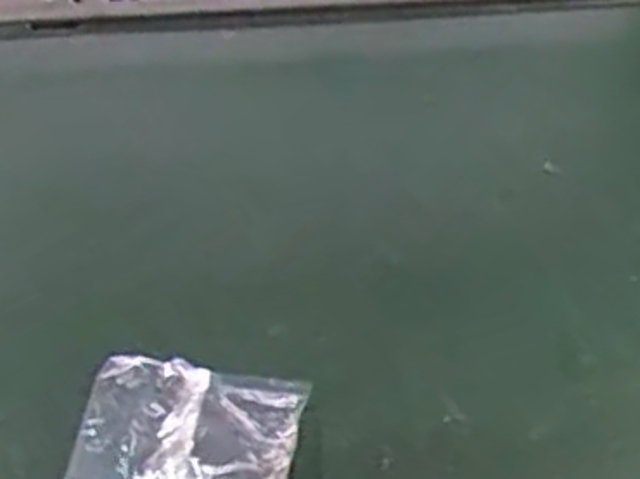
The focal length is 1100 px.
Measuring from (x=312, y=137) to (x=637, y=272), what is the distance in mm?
803

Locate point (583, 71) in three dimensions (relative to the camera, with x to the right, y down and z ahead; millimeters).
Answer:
(408, -258, 1720)

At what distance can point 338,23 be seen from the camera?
5.145 ft

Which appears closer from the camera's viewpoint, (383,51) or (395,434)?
(395,434)

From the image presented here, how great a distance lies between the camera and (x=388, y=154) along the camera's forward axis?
182.6 centimetres

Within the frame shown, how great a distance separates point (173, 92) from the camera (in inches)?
63.46

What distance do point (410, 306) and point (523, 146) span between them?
0.874 m

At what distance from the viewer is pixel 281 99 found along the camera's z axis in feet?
5.523

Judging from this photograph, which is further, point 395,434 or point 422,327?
point 422,327

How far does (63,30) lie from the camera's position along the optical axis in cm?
143.8

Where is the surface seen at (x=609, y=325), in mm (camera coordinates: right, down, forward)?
(269, 80, 1015)

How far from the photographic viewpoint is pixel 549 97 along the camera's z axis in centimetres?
177.9

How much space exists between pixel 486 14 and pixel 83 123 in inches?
23.65

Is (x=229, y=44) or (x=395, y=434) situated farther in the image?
(x=229, y=44)

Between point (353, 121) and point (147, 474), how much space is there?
102.7 cm

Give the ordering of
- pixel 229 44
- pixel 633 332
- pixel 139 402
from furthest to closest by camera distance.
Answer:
pixel 229 44 > pixel 633 332 > pixel 139 402

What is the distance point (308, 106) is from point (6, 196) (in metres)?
0.470

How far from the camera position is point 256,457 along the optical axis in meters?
0.850

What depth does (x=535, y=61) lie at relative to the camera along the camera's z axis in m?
1.710

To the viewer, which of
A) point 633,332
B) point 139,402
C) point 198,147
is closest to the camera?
point 139,402

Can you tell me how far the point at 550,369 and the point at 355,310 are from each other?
187 mm

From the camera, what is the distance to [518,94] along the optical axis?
1.766 metres

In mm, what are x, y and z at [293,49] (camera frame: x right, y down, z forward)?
(-38, -269, 1590)
